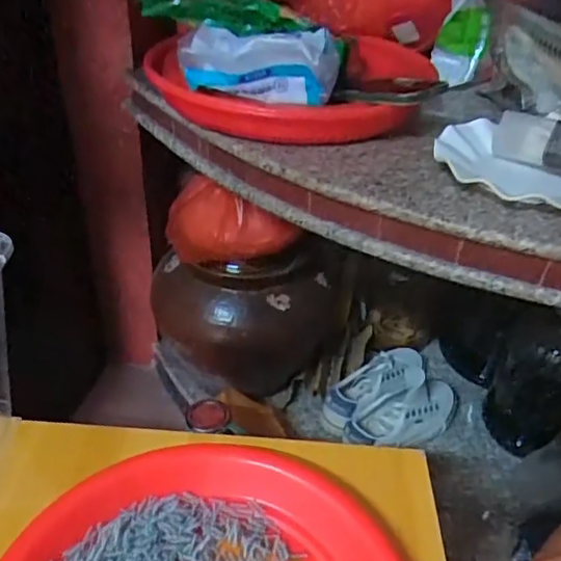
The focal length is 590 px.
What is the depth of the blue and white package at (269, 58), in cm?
61.1
